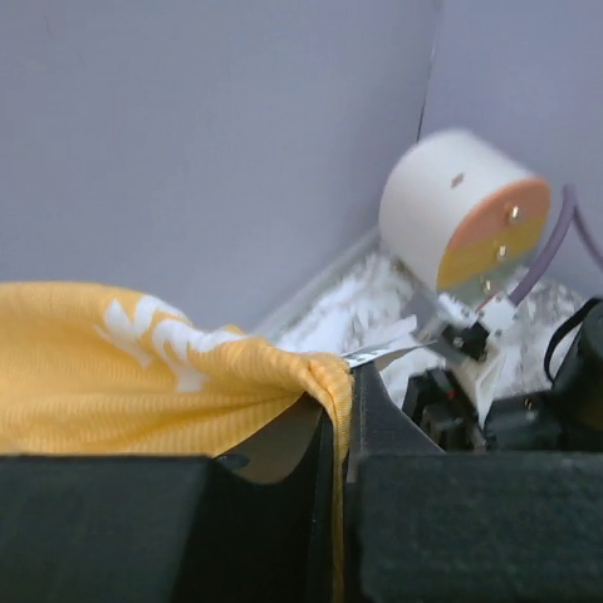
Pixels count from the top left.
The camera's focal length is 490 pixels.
1. teleop here, will the cylinder fit between the pads at 140 mm open?
Nope.
2. Depth estimate for the pillowcase hem, please. Use mm. A rough figure will do. Just the number.
105
3. How far apart are the cylinder near (465, 207) and the pillowcase hem near (333, 400) in real space, point to point in mm? A rough figure will do. Just the number.
628
